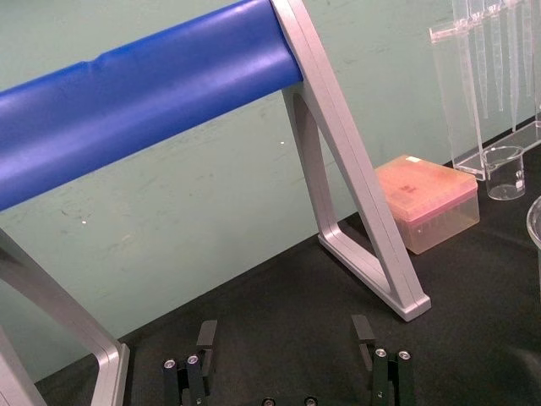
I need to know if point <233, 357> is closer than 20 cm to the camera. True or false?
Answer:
false
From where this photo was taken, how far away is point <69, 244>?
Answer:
61.6 cm
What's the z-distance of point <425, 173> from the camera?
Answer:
32.2 cm
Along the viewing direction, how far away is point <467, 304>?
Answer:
25.5 cm
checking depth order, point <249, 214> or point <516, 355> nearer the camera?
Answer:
point <516, 355>
